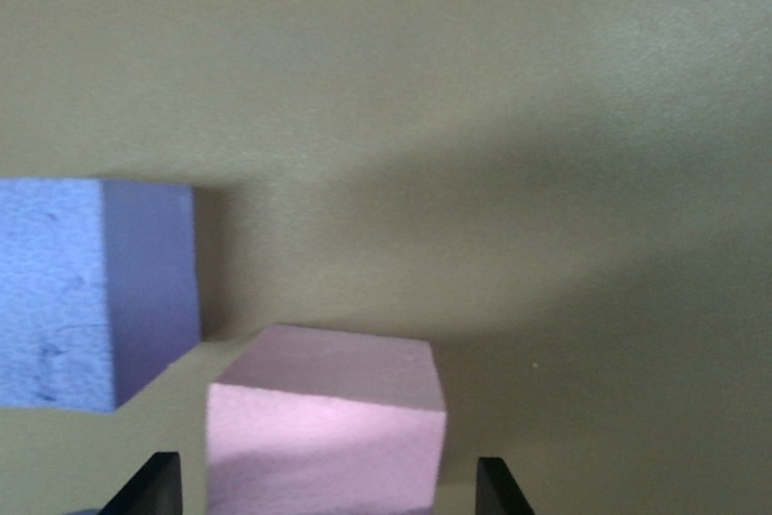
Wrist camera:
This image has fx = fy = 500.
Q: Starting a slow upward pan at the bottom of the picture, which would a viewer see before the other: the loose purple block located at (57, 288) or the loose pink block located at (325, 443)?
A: the loose pink block
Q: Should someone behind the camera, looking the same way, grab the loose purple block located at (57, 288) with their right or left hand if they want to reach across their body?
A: right
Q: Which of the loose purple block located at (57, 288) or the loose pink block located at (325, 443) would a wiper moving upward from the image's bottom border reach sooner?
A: the loose pink block
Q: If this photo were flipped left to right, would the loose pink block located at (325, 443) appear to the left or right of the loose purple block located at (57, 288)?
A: left
